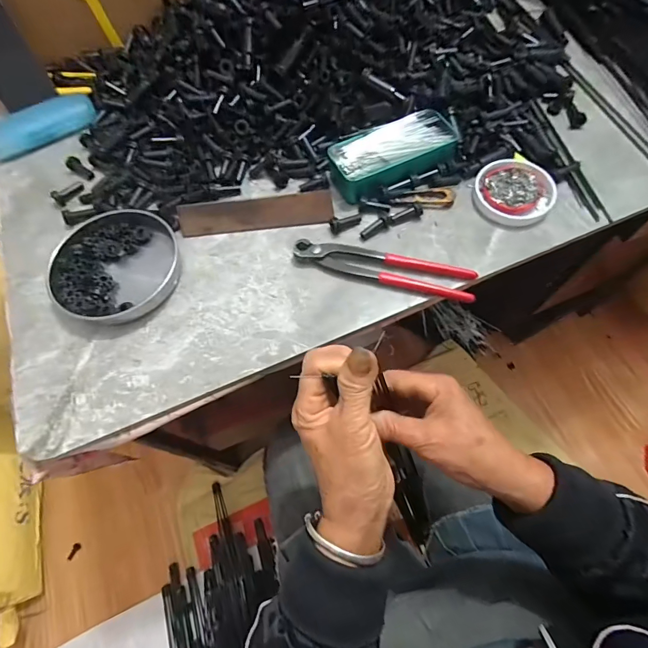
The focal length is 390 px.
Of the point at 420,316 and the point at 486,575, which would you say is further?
the point at 420,316

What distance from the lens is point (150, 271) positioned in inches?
18.48

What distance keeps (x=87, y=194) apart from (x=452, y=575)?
0.651 meters

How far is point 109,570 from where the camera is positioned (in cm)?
105.1

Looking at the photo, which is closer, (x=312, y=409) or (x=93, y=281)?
(x=312, y=409)

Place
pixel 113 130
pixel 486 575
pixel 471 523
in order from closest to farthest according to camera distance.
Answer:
pixel 486 575, pixel 471 523, pixel 113 130

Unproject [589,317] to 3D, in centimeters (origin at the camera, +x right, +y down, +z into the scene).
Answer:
(90.9, -2.2, 133.1)

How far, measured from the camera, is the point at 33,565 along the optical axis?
39.37 inches

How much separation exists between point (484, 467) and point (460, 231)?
28.3 cm

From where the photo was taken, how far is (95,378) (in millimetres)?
402

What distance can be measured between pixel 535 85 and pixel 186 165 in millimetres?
501

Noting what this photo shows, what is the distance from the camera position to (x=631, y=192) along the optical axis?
49.2 centimetres

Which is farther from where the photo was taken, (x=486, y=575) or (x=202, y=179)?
(x=202, y=179)

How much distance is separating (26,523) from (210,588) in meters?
0.518

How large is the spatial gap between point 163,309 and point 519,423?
107.7cm

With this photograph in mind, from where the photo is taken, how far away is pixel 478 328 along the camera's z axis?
1218 mm

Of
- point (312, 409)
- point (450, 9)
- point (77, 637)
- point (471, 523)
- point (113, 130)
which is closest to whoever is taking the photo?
point (312, 409)

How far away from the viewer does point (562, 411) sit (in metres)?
1.184

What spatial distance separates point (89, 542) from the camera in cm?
108.6

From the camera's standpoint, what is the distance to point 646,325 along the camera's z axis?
1.286 metres

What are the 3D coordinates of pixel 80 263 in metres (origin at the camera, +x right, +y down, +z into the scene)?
(-0.277, -0.069, 0.443)

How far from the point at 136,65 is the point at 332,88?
13.47 inches

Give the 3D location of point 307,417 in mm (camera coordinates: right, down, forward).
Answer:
(-12, 67, 276)
